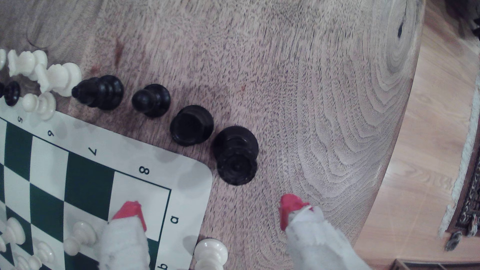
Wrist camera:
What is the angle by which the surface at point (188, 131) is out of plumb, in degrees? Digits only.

86

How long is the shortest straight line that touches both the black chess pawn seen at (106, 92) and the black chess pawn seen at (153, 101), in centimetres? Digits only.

1.5

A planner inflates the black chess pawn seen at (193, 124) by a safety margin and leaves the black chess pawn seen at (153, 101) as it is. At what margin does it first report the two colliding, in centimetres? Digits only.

1.0

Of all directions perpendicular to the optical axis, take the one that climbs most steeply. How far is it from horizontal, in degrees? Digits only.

8

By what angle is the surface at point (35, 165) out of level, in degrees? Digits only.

1

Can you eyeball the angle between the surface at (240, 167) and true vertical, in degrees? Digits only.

85

